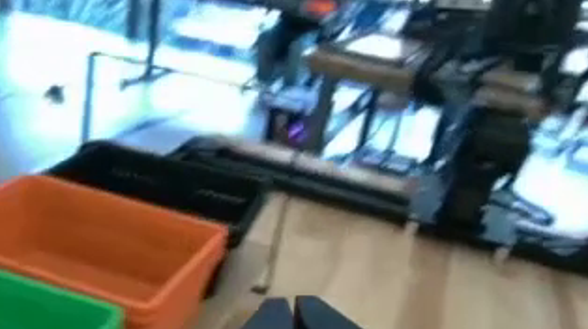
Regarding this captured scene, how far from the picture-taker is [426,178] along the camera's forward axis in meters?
0.803

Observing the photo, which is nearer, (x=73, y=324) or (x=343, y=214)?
(x=73, y=324)

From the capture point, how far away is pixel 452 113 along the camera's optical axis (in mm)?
736

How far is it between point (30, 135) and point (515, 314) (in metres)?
3.297

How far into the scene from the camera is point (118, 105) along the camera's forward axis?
4.045 m

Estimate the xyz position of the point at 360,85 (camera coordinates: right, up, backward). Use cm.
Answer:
(21.6, 26.2, -210.5)

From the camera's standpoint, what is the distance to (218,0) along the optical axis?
4201 millimetres

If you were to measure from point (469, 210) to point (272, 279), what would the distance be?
295 mm

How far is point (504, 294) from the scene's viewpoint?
2.110ft

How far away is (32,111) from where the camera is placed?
12.485 feet

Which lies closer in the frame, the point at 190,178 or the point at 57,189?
the point at 57,189

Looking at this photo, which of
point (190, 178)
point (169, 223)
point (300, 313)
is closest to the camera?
point (300, 313)

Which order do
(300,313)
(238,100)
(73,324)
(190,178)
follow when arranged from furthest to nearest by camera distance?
(238,100) > (190,178) > (73,324) > (300,313)

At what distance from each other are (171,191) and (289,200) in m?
0.286

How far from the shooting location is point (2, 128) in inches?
134.71

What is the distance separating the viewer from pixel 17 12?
4779mm

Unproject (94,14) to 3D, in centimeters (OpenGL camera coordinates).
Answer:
(-154.2, 115.5, -464.4)

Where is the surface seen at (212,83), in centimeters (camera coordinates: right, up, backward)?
(-58.0, 56.2, -427.3)

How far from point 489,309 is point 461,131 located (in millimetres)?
217

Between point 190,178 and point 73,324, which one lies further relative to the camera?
point 190,178

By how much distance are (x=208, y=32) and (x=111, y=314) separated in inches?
164.94

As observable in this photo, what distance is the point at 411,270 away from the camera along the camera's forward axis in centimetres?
65.5

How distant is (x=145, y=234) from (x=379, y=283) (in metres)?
0.291
